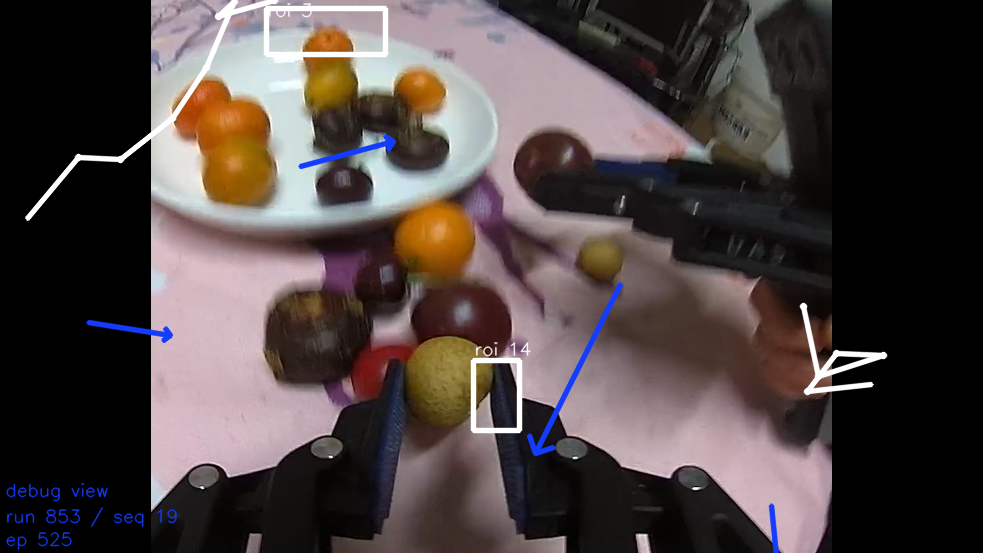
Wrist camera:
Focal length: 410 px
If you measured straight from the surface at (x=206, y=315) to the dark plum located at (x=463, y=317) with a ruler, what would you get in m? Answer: Approx. 0.114 m
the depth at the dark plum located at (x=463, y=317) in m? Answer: Approx. 0.152 m
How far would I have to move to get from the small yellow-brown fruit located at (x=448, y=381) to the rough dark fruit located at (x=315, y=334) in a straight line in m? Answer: Approx. 0.060 m
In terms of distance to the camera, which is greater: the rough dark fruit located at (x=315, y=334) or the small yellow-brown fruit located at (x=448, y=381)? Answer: The rough dark fruit
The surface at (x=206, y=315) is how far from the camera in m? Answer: Approx. 0.145 m
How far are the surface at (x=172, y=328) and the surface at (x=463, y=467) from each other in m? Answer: Approx. 0.137 m
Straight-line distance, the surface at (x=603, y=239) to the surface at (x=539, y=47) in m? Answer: Approx. 0.382 m
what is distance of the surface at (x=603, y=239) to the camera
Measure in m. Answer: Approx. 0.233 m
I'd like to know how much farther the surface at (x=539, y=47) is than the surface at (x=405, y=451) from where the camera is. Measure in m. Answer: Approx. 0.345 m
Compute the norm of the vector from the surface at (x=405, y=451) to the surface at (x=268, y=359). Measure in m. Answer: Approx. 0.063 m
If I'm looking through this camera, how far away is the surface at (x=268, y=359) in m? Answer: Approx. 0.134 m
